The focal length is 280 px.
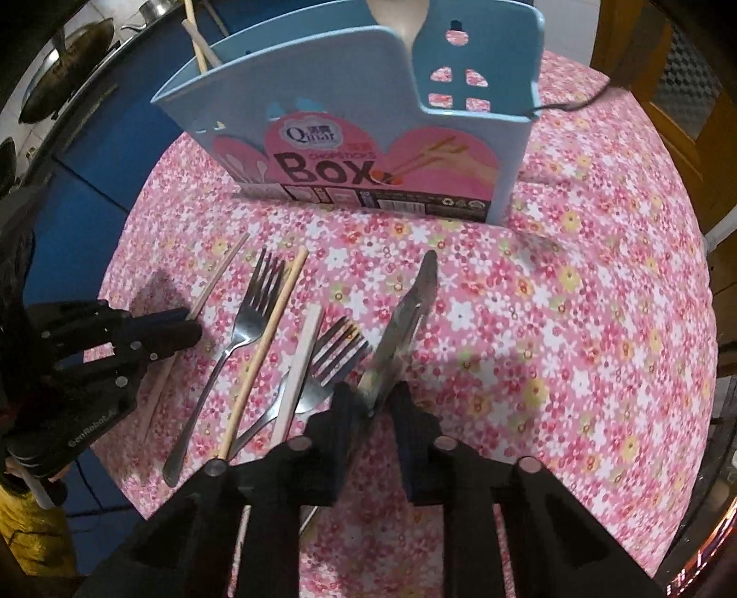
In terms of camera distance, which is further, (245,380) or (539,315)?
(245,380)

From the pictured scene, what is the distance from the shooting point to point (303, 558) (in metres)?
0.11

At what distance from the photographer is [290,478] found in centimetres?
6.8

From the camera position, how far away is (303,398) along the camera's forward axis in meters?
0.13

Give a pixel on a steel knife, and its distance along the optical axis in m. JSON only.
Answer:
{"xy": [410, 308], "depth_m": 0.121}

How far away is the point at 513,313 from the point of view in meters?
0.12

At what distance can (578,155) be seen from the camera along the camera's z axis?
0.444ft

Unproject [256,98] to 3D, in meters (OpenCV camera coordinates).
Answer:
(-0.047, -0.093, 0.083)

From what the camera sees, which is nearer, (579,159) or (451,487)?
(451,487)

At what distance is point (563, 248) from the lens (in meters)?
0.12

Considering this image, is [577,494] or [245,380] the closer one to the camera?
[577,494]

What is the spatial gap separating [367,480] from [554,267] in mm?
141

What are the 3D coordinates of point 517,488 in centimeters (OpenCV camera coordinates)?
(4.1, 4.7, 6.1)

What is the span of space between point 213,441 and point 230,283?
0.10 meters

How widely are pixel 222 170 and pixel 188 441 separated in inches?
8.93

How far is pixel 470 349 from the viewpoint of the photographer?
0.12 meters

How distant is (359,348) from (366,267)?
0.139 feet

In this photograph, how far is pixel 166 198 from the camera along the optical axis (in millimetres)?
216
